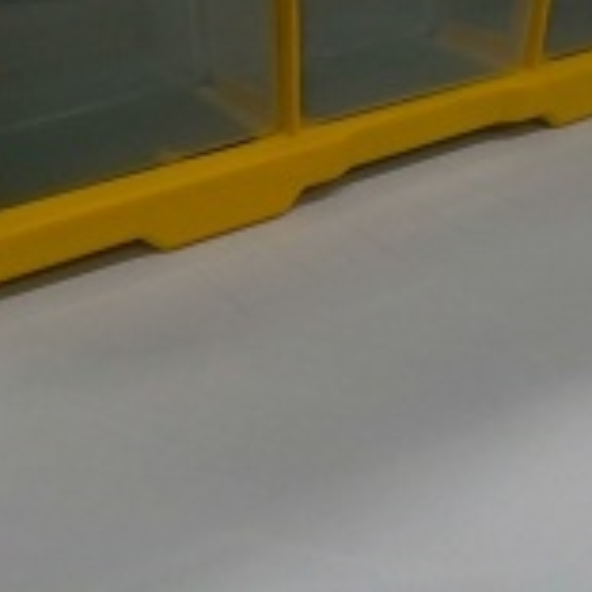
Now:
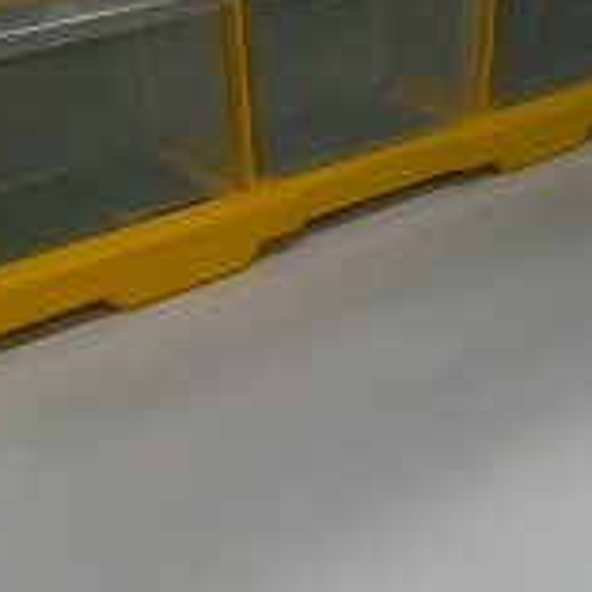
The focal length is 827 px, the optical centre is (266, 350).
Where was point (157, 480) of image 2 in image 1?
[194, 422]
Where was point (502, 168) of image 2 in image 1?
[552, 123]
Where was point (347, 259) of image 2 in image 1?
[389, 209]
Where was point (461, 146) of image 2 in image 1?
[511, 97]
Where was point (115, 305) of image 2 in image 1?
[153, 245]
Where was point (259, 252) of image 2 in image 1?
[301, 198]
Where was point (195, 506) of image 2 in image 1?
[232, 450]
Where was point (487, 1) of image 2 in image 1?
out of view
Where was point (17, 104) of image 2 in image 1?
[62, 32]
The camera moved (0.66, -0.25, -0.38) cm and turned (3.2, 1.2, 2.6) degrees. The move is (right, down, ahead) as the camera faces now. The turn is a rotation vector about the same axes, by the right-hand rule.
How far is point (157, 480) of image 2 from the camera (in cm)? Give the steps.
Same point in image 1: (194, 422)
Lens distortion: small
With the camera's turn undone = (194, 422) rotated by (-3.2, -1.2, -2.6) degrees = (180, 473)
Parallax in x = 180 − 157 = 23 px
Pixels from centre = 180 − 266 = -86 px
Depth = (focal length × move right − pixels from centre × move ahead) ÷ parallax = (827 × 0.66 − (-86) × (-0.38)) ÷ 23 = (545.82 − 32.68) ÷ 23 = 513.14 ÷ 23 = 22.3 cm
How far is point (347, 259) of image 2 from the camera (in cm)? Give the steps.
Same point in image 1: (389, 209)
Lens distortion: small
With the camera's turn undone = (389, 209) rotated by (-3.2, -1.2, -2.6) degrees = (365, 251)
Parallax in x = 365 − 347 = 18 px
Pixels from centre = 365 − 266 = 99 px
Depth = (focal length × move right − pixels from centre × move ahead) ÷ parallax = (827 × 0.66 − 99 × (-0.38)) ÷ 18 = (545.82 − (-37.62)) ÷ 18 = 583.44 ÷ 18 = 32.4 cm
